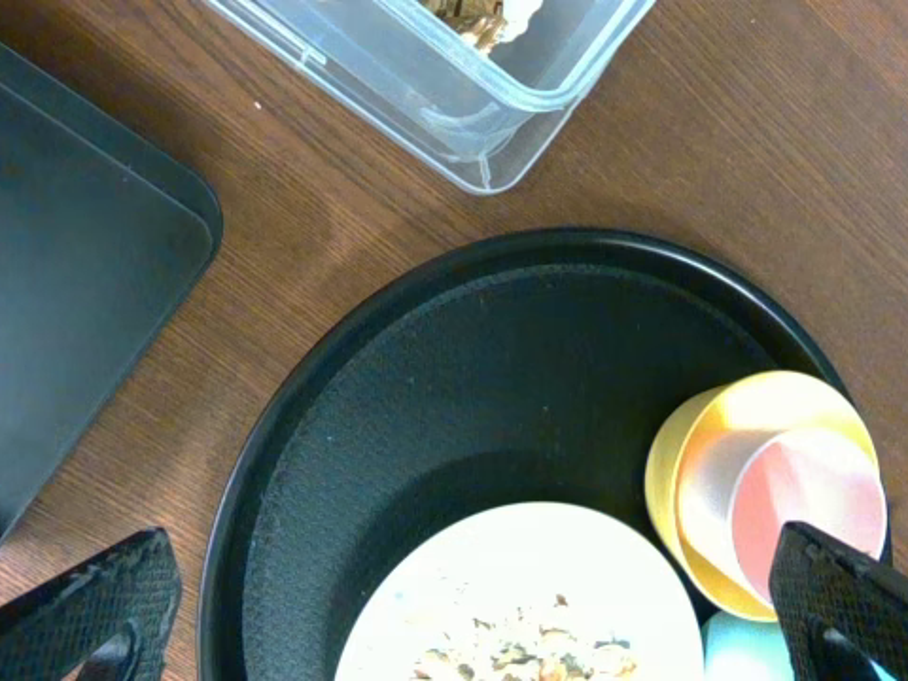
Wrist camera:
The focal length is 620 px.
What sign is the pink cup's horizontal offset from centre if rightward counts as positive, negative or positive? positive
If the camera swivels sideways, in which direction, left or right, is the pink cup lost before it is ever centred? left
Would panning the wrist camera slightly left bring the shallow black tray located at (48, 227) nearer the image centre? yes
